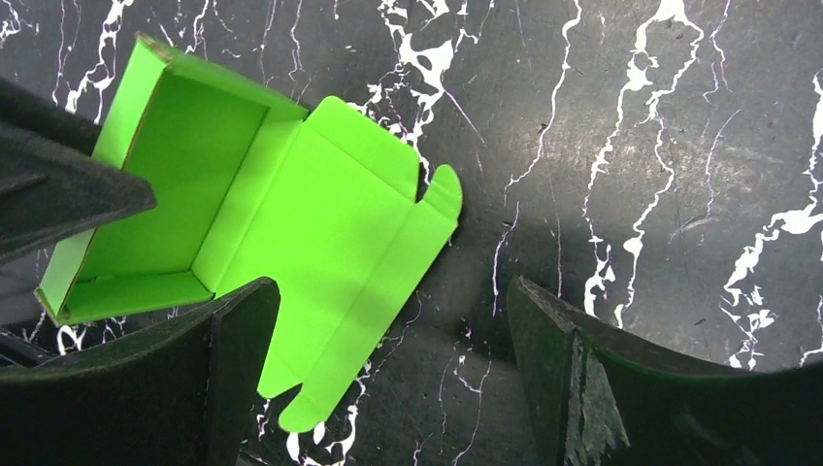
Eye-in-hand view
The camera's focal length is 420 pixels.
Going 3.9 cm along the direction the fingers point: short of the box seen at (291, 214) still? Reply YES or NO.
YES
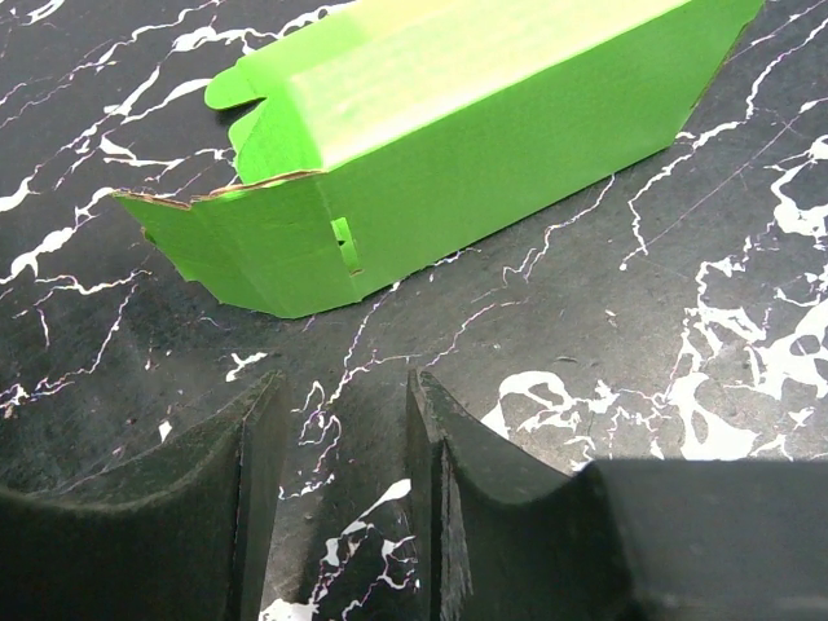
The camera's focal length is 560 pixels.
Going 6 cm along the direction the fingers point: short of the box seen at (446, 130) still? Reply YES or NO.
NO
